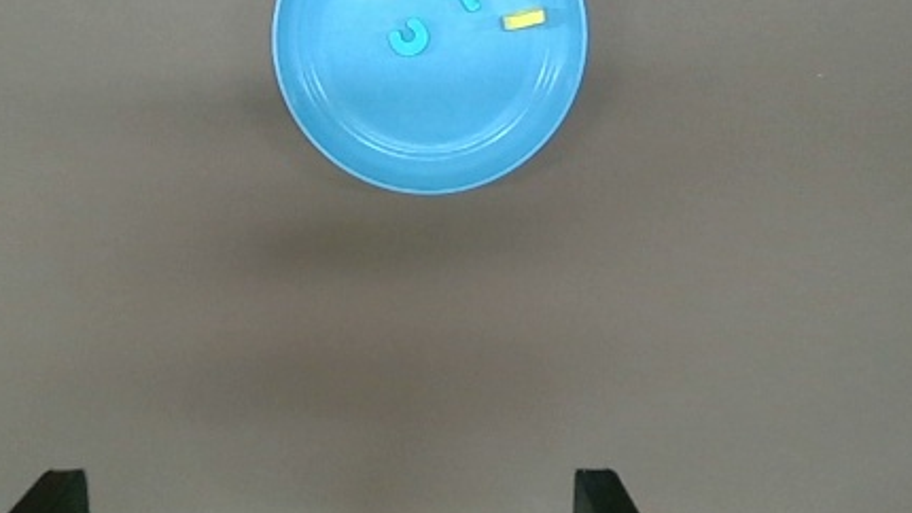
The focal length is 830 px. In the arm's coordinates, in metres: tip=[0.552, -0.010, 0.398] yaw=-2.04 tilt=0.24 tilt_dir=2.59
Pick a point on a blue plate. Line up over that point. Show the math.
Blue plate: pixel (338, 102)
Going straight down, the gripper lands at: (381, 75)
Error right in the picture ≈ -0.030 m
Error up in the picture ≈ -0.018 m
Picture right, in the arm's axes = (cos(yaw), sin(yaw)) = (cos(-2.04), sin(-2.04)) = (-0.452, -0.892)
Picture up, in the arm's axes = (-sin(yaw), cos(yaw)) = (0.892, -0.452)
Move = error right × picture right + error up × picture up = -0.030 × (-0.452, -0.892) + (-0.018) × (0.892, -0.452) = (-0.002, 0.035) m
New position = tip + move = (0.552, -0.010) + (-0.002, 0.035) = (0.550, 0.025) m
Length of the move = √((-0.002)² + 0.035²) = 0.035 m
Lined up already (within 0.02 m)? 0.035 ≥ 0.02, so no
